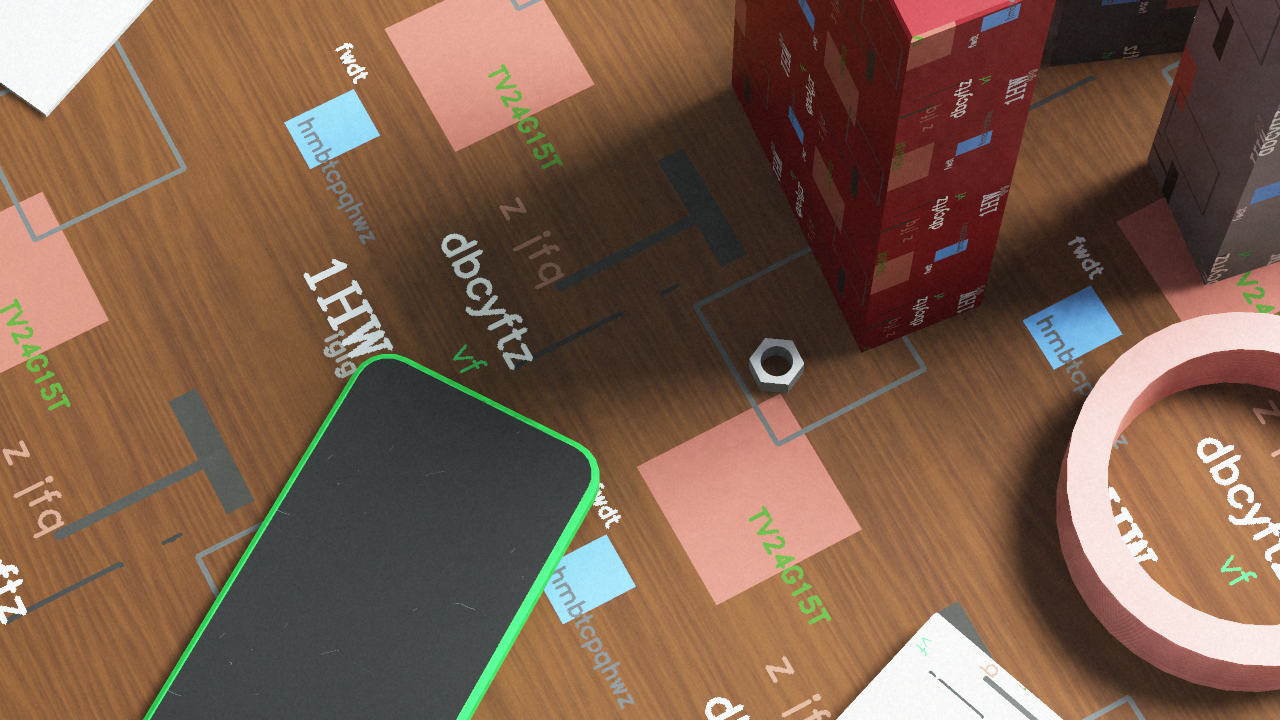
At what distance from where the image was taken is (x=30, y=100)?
87.1 cm

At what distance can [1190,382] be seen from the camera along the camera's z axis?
2.736ft

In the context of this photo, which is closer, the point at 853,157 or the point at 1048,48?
the point at 853,157

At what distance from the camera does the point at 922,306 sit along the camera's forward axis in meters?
0.829

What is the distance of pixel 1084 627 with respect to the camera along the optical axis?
813mm

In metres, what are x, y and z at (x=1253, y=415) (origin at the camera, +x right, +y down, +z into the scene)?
(0.165, 0.015, 0.835)

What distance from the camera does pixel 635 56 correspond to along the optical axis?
877 millimetres

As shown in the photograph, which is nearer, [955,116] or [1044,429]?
[955,116]

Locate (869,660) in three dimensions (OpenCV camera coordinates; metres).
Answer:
(0.060, 0.079, 0.810)

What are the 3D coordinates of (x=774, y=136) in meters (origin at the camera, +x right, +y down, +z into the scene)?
(0.037, -0.061, 0.844)

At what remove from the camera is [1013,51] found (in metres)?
0.702

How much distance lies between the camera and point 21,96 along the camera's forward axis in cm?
87.1

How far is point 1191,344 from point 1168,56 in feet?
0.331

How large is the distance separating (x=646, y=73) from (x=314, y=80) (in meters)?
0.094

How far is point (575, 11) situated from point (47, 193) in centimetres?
15.7

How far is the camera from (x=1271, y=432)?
834 mm

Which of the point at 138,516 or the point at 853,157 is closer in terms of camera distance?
the point at 853,157

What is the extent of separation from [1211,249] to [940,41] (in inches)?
7.07

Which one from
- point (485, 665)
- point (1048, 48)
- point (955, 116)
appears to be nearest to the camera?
point (955, 116)

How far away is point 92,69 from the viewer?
2.876 ft

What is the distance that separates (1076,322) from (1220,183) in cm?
6.1

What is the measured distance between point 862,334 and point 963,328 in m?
0.032

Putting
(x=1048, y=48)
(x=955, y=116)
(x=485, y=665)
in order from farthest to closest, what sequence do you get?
(x=1048, y=48) → (x=485, y=665) → (x=955, y=116)
